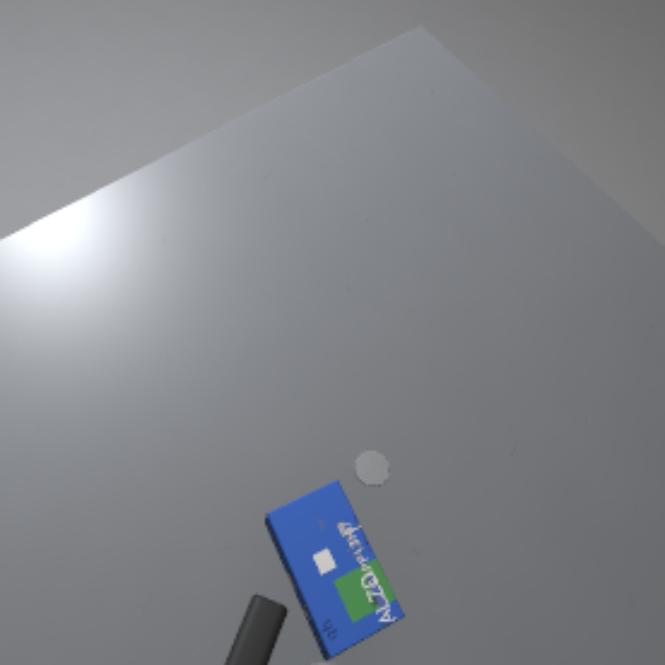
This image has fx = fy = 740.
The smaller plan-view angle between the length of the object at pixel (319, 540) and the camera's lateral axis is 63°.
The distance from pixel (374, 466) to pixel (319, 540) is 76 mm.
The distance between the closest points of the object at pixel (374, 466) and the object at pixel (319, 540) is 20 mm.
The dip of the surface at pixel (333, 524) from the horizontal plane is 0°.
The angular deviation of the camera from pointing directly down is 26°.
